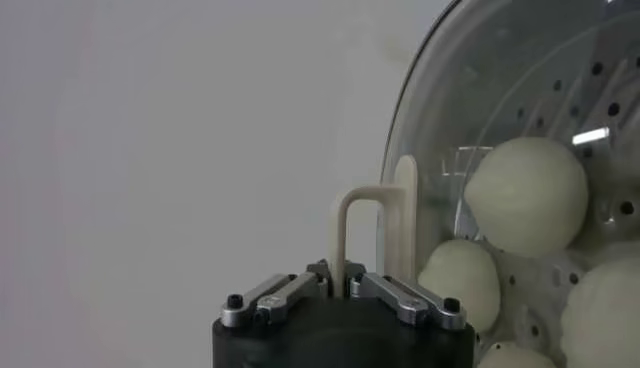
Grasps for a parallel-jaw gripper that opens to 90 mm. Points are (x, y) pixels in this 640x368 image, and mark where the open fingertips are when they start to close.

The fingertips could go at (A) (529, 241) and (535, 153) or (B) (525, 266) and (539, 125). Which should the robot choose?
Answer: B

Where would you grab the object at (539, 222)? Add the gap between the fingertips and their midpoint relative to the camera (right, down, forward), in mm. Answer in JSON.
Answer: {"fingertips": [[514, 261], [529, 127]], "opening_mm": 88, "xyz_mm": [131, 7, 213]}

